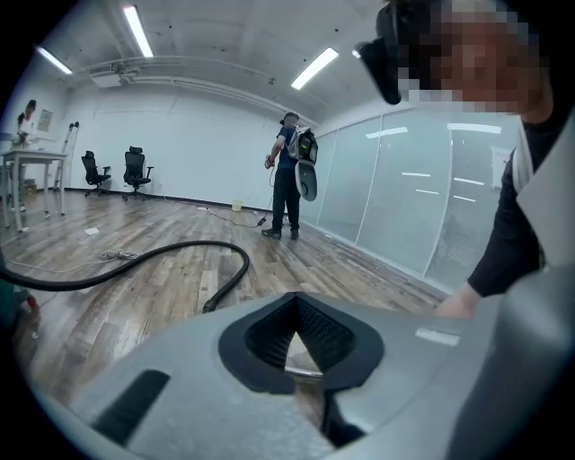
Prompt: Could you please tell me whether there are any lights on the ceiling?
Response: Yes, there are long, bright lights on the ceiling.

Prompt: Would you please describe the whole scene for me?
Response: This is a wide, fisheye view of a bright room with a wood-look floor, white walls and frosted glass panels along the right. A person wearing a backpack-like device stands in the middle, another person with a blurred face leans in close on the right, and someone else is near a white table on the left. Two black office chairs stand by the far wall, and a dark hose lies across the floor.

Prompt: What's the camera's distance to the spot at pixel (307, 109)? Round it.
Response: Roughly 10 feet.

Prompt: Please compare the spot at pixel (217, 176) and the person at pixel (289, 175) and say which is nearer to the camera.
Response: The person at pixel (289, 175).

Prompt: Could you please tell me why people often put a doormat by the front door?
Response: People often put a doormat there so that dirt and water can be wiped off shoes before coming inside.

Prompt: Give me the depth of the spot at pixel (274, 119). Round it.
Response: Roughly 10 feet.

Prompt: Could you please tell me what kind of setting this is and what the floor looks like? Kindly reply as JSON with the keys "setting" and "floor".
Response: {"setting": "large indoor room with white walls", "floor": "brown and grey wood-look planks"}

